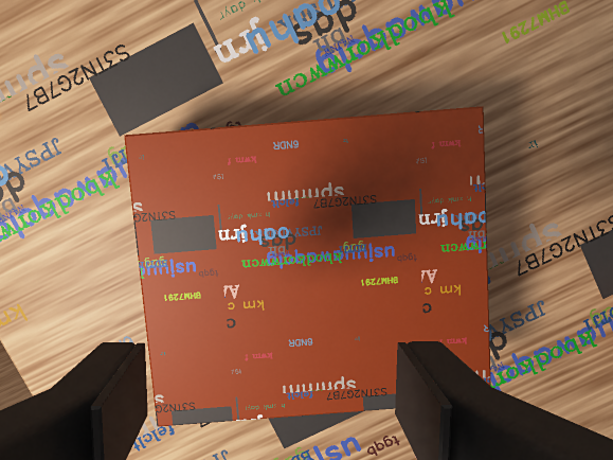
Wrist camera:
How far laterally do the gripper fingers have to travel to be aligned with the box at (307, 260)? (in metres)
right by 0.016 meters
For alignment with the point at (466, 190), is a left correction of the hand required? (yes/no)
no
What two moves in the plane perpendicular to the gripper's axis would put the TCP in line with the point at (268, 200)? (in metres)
left by 0.001 meters; up by 0.038 meters
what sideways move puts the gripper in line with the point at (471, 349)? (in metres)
right by 0.090 meters
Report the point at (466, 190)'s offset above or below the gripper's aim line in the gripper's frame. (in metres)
up by 0.042 meters
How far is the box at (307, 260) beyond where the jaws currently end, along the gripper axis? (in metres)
approximately 0.098 meters
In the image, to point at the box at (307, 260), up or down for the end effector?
up
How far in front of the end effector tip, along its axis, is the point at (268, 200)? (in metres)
approximately 0.099 meters
